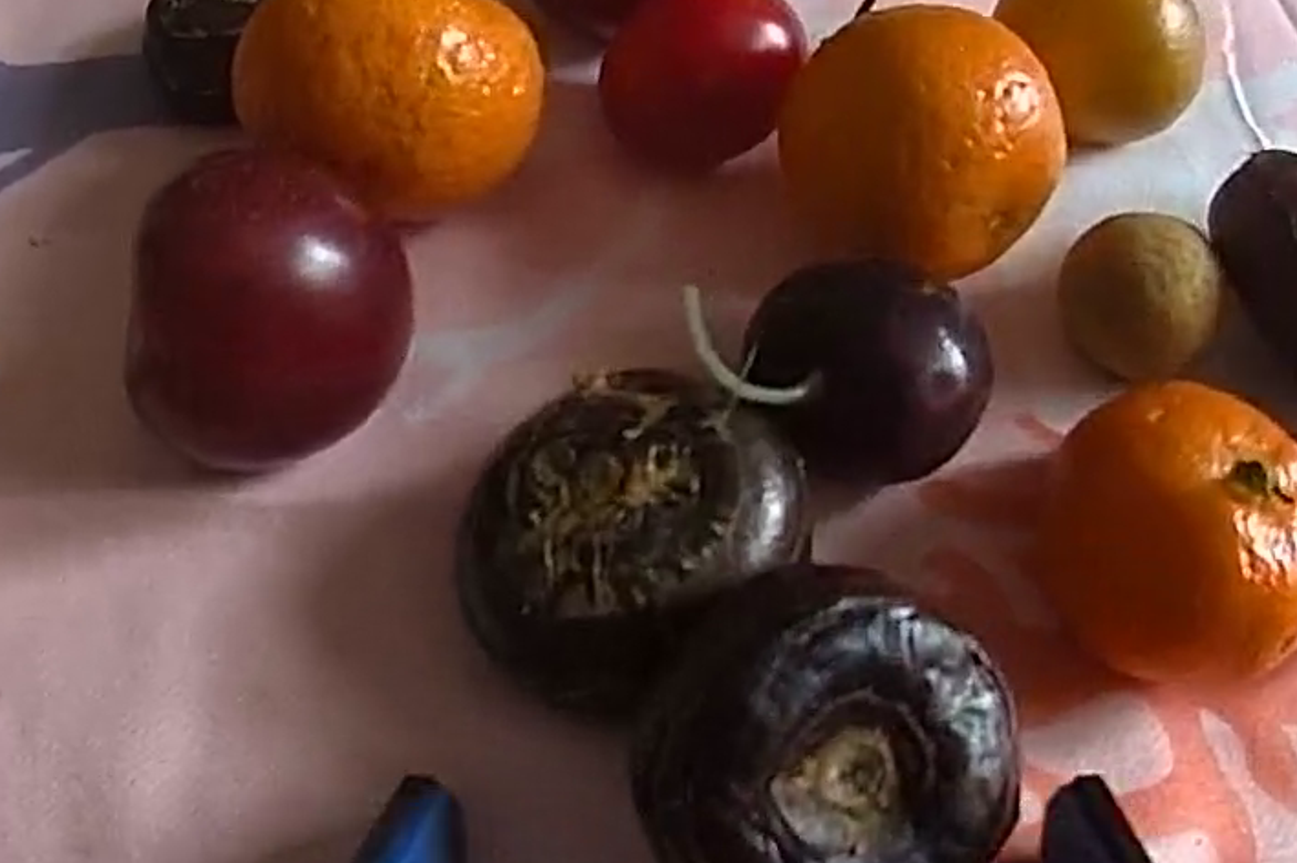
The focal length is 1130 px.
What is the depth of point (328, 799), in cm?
12.3
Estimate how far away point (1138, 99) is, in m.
0.167
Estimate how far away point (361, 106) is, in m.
0.132
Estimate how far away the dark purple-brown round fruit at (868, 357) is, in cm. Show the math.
Physical size ≈ 2.9 cm
Endpoints: (802, 270), (946, 459)
Apparent size = √((946 - 802)² + (459 - 270)²) = 238 px
Depth = focal length · physical size / apparent size = 1130 · 2.9 / 238 = 13.8 cm
